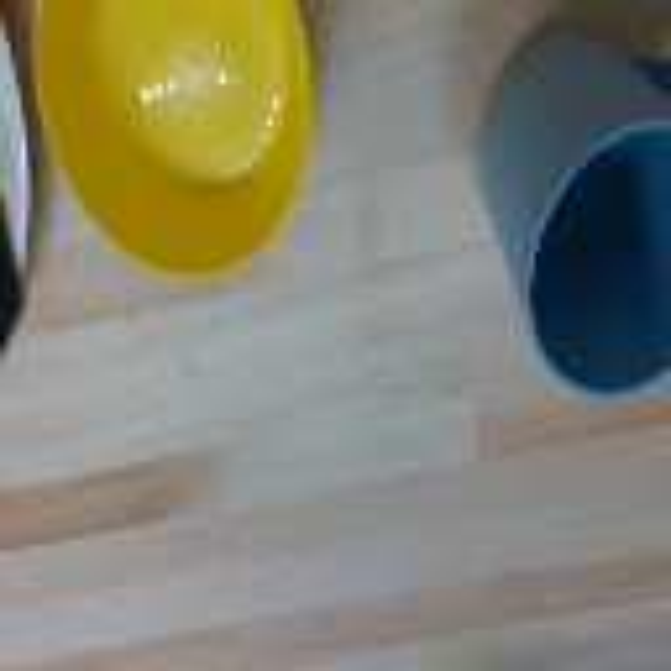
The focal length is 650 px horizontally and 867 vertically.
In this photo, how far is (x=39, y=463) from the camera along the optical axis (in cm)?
37.0

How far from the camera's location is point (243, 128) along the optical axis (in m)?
0.29

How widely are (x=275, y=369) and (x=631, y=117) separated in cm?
19.9

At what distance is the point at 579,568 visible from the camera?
39.8 centimetres

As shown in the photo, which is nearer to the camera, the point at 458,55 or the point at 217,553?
the point at 458,55

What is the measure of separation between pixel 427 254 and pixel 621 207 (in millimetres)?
87

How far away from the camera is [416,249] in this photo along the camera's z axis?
0.32m

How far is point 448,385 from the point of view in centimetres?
34.8

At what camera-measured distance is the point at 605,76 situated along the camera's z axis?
232 mm

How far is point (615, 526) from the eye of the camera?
386 millimetres

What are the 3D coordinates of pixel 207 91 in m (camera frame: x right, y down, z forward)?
(-0.058, -0.081, 0.291)

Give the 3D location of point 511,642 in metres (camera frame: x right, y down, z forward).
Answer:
(0.113, 0.149, 0.421)

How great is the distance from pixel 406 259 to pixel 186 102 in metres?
0.12

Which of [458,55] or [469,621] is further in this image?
[469,621]

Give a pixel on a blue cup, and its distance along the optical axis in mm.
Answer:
[600,222], 295 mm

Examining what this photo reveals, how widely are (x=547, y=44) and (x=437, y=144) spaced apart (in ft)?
0.18

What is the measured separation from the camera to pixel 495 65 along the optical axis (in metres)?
0.28

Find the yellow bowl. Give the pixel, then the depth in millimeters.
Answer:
(180, 117), 294 millimeters
